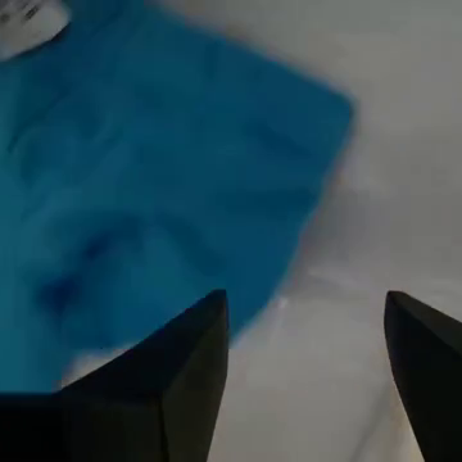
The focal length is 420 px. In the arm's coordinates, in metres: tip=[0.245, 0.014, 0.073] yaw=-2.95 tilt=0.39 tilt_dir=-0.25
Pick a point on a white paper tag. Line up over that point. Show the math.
White paper tag: at (14, 25)
Where the gripper would land: (359, 239)
Offset right in the image ≈ -0.165 m
Offset up in the image ≈ 0.098 m
Image right, in the arm's axes = (cos(yaw), sin(yaw)) = (cos(-2.95), sin(-2.95)) = (-0.982, -0.190)
Image up, in the arm's axes = (-sin(yaw), cos(yaw)) = (0.190, -0.982)
Move = offset right · image right + offset up · image up = -0.165 · (-0.982, -0.190) + 0.098 · (0.190, -0.982) = (0.181, -0.065) m
Target = tip + move = (0.245, 0.014) + (0.181, -0.065) = (0.426, -0.051) m
Distance to move = √(0.181² + (-0.065)²) = 0.192 m
Lined up before moving (within 0.02 m)? 0.192 ≥ 0.02, so no
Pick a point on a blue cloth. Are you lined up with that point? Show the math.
Blue cloth: at (203, 141)
Where the gripper would land: (359, 239)
Offset right in the image ≈ -0.074 m
Offset up in the image ≈ 0.043 m
Image right, in the arm's axes = (cos(yaw), sin(yaw)) = (cos(-2.95), sin(-2.95)) = (-0.982, -0.190)
Image up, in the arm's axes = (-sin(yaw), cos(yaw)) = (0.190, -0.982)
Move = offset right · image right + offset up · image up = -0.074 · (-0.982, -0.190) + 0.043 · (0.190, -0.982) = (0.081, -0.028) m
Target = tip + move = (0.245, 0.014) + (0.081, -0.028) = (0.326, -0.014) m
Distance to move = √(0.081² + (-0.028)²) = 0.086 m
Lined up (within 0.02 m)? 0.086 ≥ 0.02, so no
